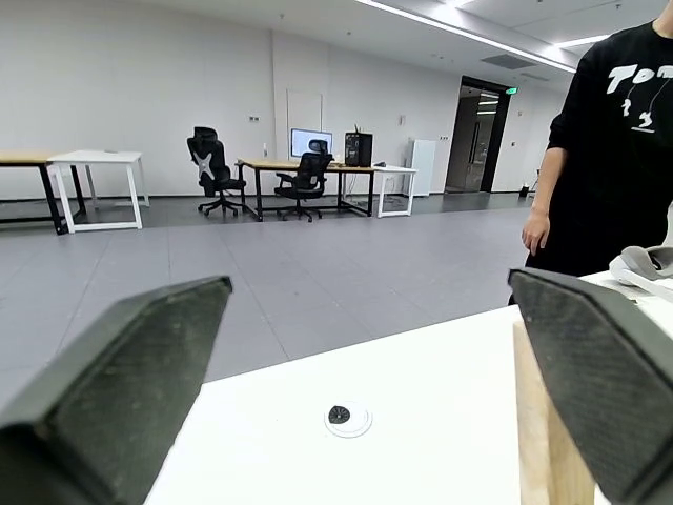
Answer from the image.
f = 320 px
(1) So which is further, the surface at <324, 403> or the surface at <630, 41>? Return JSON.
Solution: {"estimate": "surface at <630, 41>"}
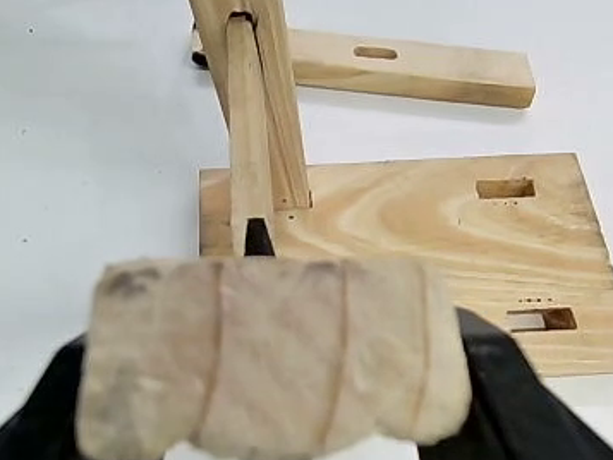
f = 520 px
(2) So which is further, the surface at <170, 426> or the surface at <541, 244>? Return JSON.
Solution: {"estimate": "surface at <541, 244>"}
